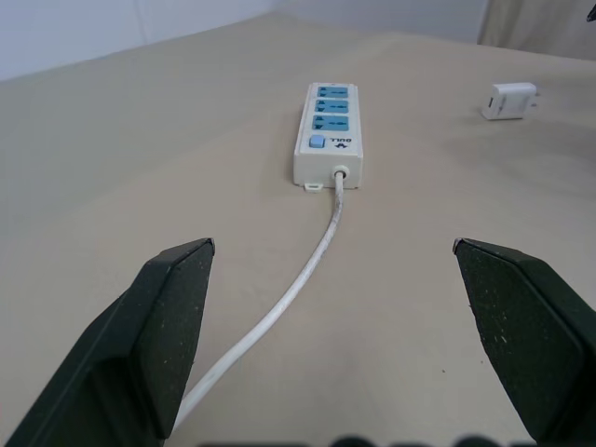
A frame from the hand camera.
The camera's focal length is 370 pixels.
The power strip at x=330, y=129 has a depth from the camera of 300 millimetres.
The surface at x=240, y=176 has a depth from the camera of 309 millimetres.
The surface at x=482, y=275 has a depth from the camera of 89 millimetres.
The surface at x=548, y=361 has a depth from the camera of 65 millimetres.
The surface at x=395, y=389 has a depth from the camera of 166 millimetres.
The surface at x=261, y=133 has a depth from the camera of 368 millimetres.
